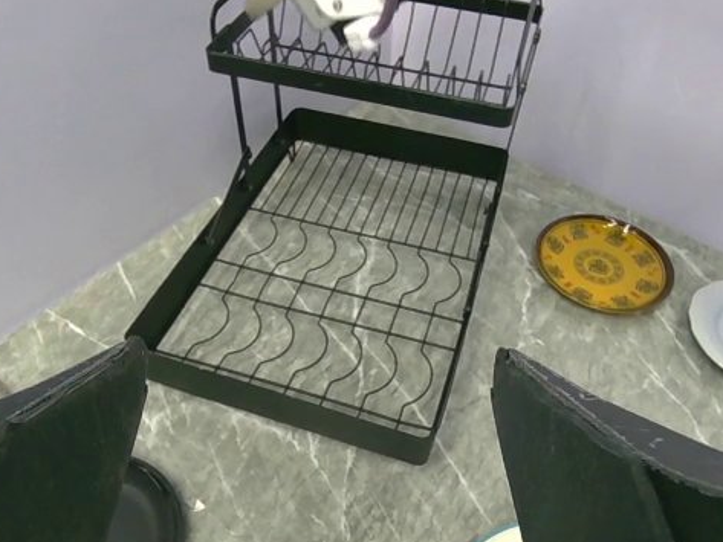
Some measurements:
The point at (344, 12) and the point at (161, 275) differ in depth, and the closer of them is the point at (344, 12).
A string stretched from the point at (344, 12) to the point at (16, 136) would measure 335 mm.
The point at (625, 284) appears at a camera distance of 671 mm.
